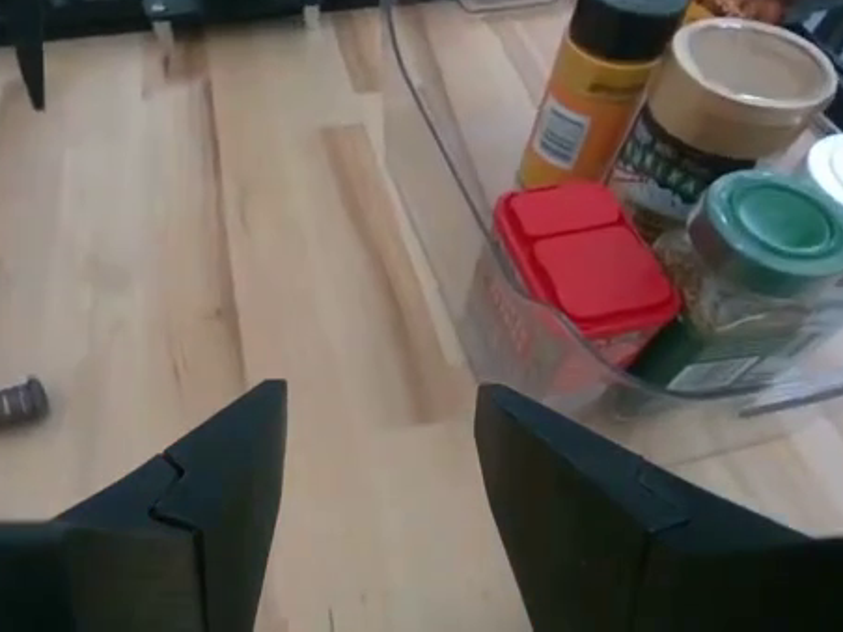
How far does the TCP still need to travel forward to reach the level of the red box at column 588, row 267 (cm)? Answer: about 10.1 cm
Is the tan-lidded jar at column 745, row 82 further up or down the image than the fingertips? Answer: up
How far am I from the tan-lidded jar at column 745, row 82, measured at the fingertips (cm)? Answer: about 20.3 cm
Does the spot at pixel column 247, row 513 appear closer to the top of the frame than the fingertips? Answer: no
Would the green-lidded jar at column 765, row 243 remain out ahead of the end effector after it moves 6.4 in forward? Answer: no
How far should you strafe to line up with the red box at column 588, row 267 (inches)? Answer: right by 3.0 in
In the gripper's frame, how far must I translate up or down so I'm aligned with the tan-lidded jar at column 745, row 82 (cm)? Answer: up by 5.3 cm
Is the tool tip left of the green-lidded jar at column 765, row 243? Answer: yes
